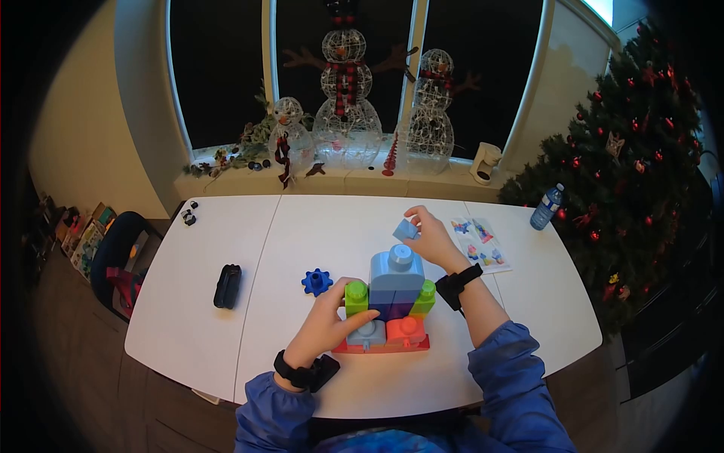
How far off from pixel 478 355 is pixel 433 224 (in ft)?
0.783

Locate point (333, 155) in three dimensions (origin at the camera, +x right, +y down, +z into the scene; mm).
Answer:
(-240, -454, 1340)

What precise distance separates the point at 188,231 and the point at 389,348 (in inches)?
24.60

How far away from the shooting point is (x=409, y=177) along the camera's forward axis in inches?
55.56

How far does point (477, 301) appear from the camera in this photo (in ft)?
1.084

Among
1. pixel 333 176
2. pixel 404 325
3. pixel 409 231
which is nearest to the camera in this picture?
pixel 404 325

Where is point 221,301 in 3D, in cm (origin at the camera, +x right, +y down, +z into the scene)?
(-33.5, 15.4, 41.6)

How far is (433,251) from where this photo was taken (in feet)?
1.265

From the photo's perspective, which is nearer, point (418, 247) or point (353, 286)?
point (353, 286)

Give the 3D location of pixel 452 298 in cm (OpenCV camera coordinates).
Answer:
(14.1, 11.9, 38.3)

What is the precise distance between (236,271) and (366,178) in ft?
3.485

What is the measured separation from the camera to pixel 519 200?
1.042m

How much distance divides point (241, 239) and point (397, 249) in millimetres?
481

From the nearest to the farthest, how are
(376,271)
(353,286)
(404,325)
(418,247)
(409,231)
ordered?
(376,271) < (353,286) < (404,325) < (418,247) < (409,231)

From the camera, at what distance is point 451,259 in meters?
0.369

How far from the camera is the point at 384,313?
0.349m

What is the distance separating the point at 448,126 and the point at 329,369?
1395mm

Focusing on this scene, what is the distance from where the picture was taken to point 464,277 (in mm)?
353

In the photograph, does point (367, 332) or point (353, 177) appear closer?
point (367, 332)

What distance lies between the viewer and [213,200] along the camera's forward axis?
63.3cm

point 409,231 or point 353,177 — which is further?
point 353,177

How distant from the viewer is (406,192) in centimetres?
144.0

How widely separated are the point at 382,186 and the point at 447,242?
107.0cm
